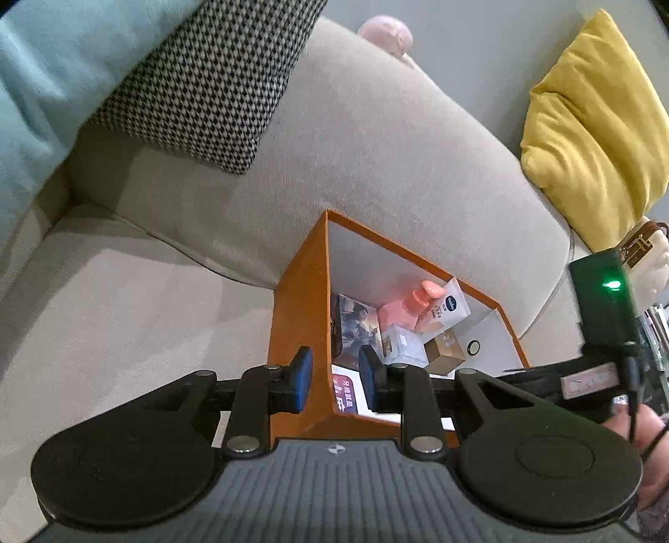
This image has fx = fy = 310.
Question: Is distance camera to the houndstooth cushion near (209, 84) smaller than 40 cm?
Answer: Yes.

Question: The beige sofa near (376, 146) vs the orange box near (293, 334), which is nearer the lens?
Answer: The orange box.

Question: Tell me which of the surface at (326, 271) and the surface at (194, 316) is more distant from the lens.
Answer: The surface at (194, 316).

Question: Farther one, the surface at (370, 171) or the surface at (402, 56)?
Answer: The surface at (402, 56).

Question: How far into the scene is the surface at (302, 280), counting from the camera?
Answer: 25.9 cm.

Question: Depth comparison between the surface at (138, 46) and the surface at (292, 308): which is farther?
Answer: The surface at (292, 308).

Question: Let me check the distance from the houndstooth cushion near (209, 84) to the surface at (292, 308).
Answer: 19.1 cm.

